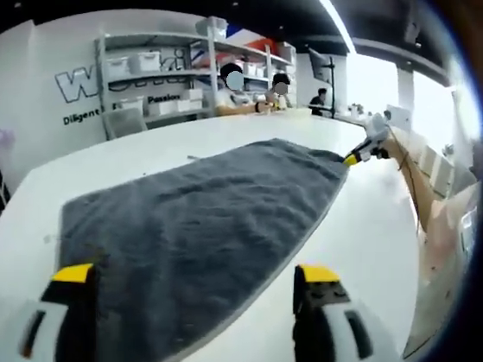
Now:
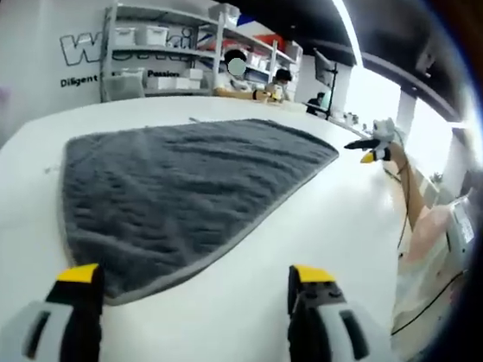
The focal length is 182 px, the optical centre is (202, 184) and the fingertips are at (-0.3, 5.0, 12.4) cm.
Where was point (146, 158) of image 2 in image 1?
[138, 223]
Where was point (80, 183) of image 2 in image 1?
[75, 260]
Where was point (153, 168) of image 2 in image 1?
[145, 235]
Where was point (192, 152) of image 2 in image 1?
[187, 209]
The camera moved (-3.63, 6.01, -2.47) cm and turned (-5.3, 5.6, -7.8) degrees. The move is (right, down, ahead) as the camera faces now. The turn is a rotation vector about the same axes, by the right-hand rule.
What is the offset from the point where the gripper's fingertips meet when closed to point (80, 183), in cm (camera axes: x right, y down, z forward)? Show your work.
Match in image 1: (75, 260)
Lens distortion: too large to triangulate
Estimated depth ≈ 19.5 cm
Right of the camera ≈ -15.6 cm
Down from the camera ≈ -0.1 cm
Offset = (right, down, depth) − fingertips = (-15.6, -0.1, 19.5) − (-0.3, 5.0, 12.4) = (-15.3, -5.1, 7.1) cm
Between the fingers? no
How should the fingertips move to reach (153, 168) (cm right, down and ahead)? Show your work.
Match in image 1: (145, 235)
Lens distortion: too large to triangulate
Estimated depth ≈ 24.4 cm
Right of the camera ≈ -6.8 cm
Down from the camera ≈ -2.3 cm
Offset = (right, down, depth) − fingertips = (-6.8, -2.3, 24.4) − (-0.3, 5.0, 12.4) = (-6.5, -7.3, 12.0) cm
Between the fingers? no
